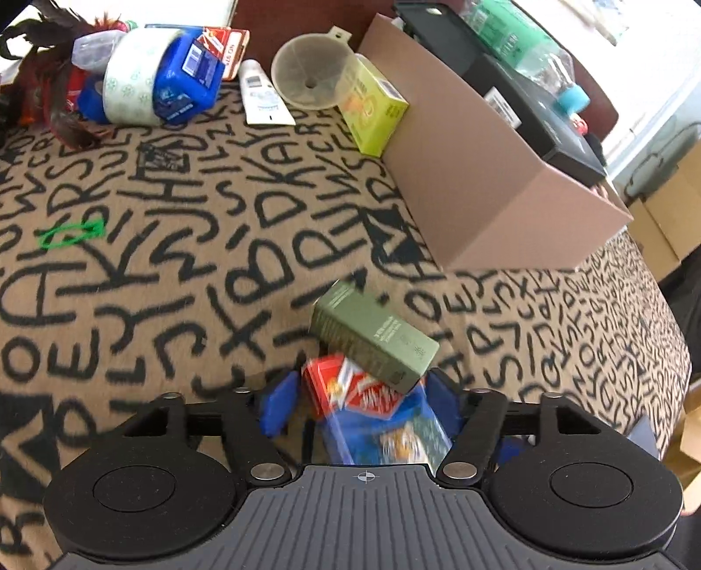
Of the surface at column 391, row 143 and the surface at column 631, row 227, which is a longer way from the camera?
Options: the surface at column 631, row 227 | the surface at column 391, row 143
the surface at column 631, row 227

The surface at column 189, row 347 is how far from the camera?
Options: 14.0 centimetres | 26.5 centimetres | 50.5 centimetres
14.0 centimetres

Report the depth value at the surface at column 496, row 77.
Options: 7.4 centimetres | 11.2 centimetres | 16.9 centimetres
16.9 centimetres

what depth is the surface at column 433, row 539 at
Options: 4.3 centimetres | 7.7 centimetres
4.3 centimetres

